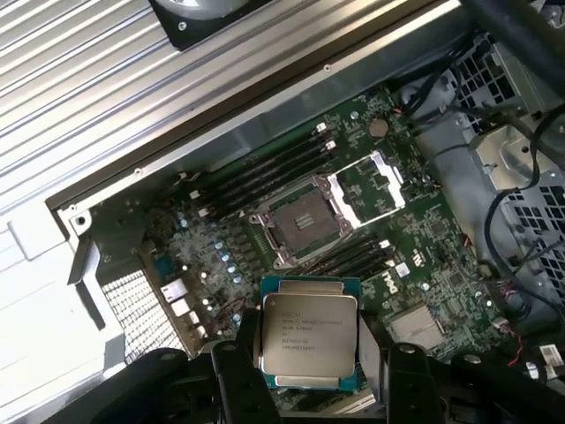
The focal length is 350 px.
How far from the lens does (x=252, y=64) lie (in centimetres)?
38.8

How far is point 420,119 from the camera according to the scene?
0.38 meters

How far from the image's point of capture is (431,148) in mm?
382

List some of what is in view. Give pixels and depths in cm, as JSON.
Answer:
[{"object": "cpu", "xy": [307, 333], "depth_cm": 15.8}]

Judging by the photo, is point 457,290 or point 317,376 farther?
point 457,290

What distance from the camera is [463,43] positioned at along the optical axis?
1.098 feet

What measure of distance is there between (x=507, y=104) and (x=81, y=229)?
0.36 meters

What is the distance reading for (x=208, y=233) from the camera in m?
0.38

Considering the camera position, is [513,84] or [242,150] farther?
[242,150]

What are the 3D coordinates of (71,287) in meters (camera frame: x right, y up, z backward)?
(-0.150, -0.051, -0.245)

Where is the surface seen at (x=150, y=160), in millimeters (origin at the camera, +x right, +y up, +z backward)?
(-86, 36, -225)

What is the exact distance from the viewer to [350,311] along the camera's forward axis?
0.516 ft

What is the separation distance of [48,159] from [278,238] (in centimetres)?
28.4

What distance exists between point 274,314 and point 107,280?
0.602 ft

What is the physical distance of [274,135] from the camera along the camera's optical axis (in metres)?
0.36

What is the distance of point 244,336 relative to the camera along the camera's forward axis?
0.13m

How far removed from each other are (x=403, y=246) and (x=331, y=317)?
24.0cm

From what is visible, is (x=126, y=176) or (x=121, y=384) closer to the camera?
(x=121, y=384)
